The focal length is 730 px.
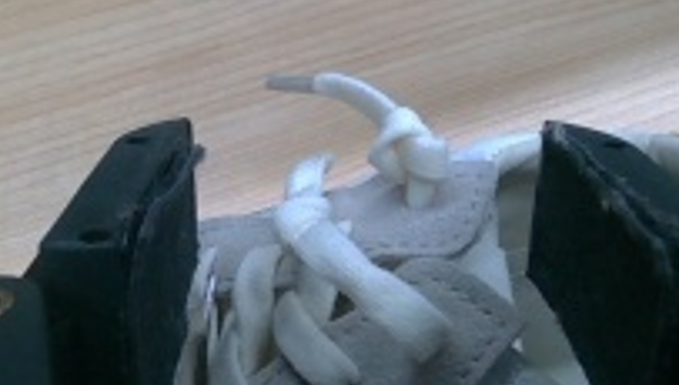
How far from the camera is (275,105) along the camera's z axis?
21.1 cm

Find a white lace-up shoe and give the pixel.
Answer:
(376, 299)

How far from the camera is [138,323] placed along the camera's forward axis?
0.247ft

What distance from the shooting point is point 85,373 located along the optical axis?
0.073 m

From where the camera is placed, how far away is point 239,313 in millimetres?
95

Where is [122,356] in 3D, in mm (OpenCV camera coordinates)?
(-22, 16, 73)

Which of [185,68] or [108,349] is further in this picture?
[185,68]

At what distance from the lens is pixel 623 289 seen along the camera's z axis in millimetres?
80

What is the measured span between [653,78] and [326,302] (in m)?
0.147

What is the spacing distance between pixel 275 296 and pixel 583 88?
0.147 meters

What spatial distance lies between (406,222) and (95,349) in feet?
0.198

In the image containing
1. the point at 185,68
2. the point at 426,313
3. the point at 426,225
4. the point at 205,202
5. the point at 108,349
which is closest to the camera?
the point at 108,349

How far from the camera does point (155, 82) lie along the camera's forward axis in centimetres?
21.6

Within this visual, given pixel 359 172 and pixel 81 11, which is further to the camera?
pixel 81 11

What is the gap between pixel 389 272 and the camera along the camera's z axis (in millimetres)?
110

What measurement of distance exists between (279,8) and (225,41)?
21 millimetres

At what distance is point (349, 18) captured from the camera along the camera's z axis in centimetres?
22.8

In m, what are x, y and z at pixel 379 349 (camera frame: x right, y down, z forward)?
(0.006, 0.022, 0.107)
